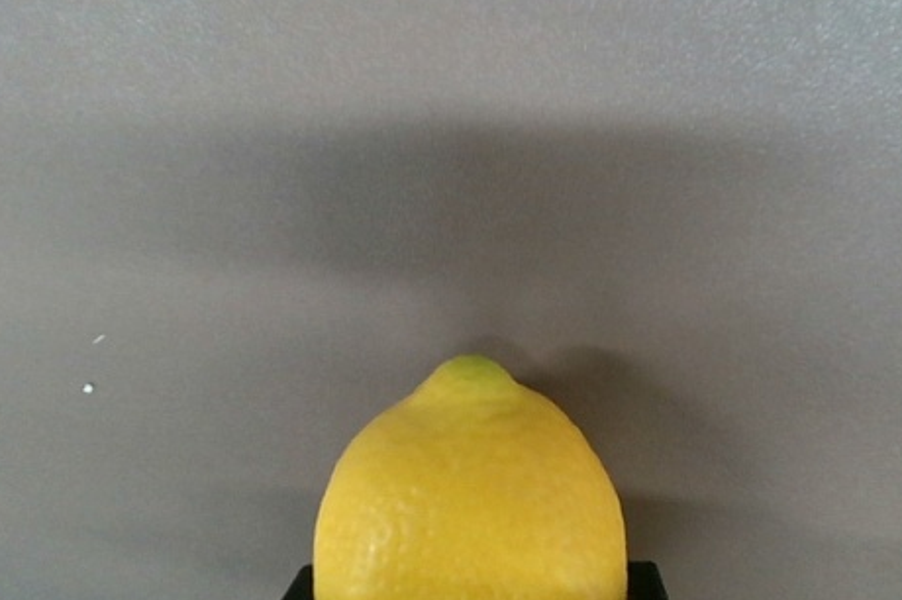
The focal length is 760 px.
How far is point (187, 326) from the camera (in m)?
0.19
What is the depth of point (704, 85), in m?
0.15
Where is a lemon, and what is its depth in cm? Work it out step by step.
Position in the image: (473, 557)
Endpoints: (314, 571), (624, 571)
Size in the image = 624 - 314 = 310 px
Actual size: about 5.8 cm
Depth = focal length * actual size / size in the image = 760 * 5.8 / 310 = 14.2 cm
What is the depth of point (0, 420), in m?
0.21
